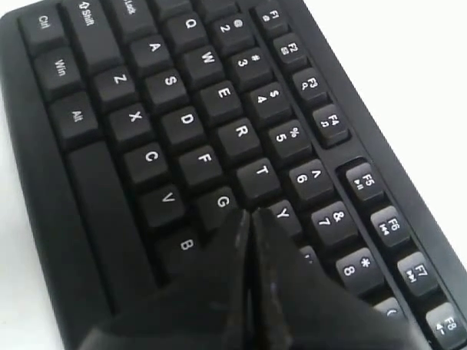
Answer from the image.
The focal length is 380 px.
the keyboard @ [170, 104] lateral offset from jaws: 3 centimetres left
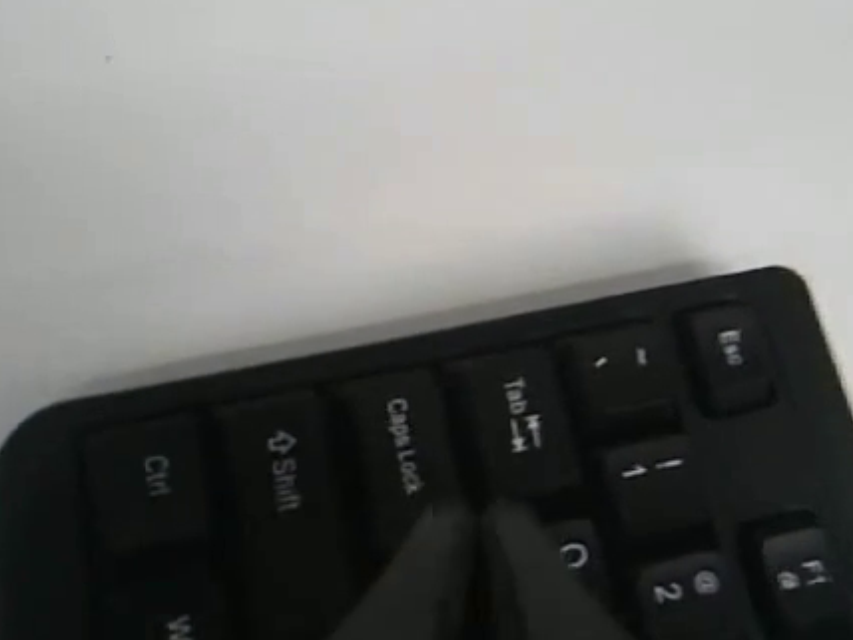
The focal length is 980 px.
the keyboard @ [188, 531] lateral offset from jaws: 4 centimetres left
